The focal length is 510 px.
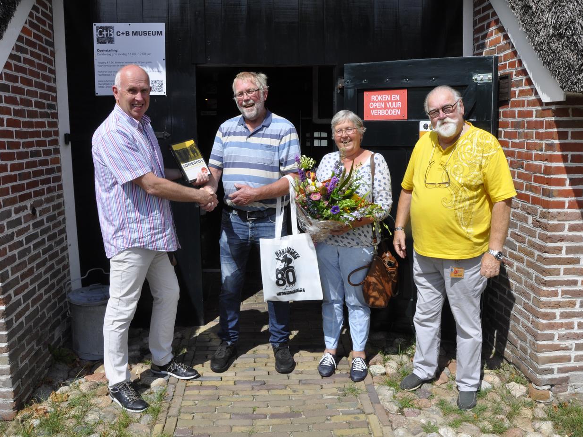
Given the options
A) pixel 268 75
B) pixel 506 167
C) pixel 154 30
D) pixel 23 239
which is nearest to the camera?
pixel 506 167

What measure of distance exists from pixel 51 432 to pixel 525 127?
382 cm

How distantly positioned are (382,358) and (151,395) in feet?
5.99

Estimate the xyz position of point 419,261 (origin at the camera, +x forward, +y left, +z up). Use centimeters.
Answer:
(357, -89, -30)

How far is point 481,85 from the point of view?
3.97 metres

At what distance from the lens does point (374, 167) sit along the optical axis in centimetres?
369

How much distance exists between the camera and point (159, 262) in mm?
3734

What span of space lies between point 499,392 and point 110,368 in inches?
108

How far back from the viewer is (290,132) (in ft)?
12.6

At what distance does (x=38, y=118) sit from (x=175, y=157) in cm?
125

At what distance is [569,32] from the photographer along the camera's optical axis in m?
3.05

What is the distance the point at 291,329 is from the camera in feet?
16.0

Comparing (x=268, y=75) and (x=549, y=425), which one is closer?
(x=549, y=425)

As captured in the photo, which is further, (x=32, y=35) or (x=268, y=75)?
(x=268, y=75)

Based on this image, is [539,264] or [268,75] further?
[268,75]

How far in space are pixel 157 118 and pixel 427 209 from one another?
2575mm

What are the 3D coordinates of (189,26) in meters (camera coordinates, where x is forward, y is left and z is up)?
(4.49, 0.90, 1.68)

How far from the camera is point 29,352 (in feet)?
12.2

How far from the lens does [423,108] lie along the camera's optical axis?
4.15 m

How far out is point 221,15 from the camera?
448 centimetres

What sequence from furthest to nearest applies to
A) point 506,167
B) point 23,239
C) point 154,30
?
point 154,30 → point 23,239 → point 506,167

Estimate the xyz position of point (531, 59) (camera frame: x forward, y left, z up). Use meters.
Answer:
(3.51, -1.64, 1.08)

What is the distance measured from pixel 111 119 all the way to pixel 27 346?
1.76 metres
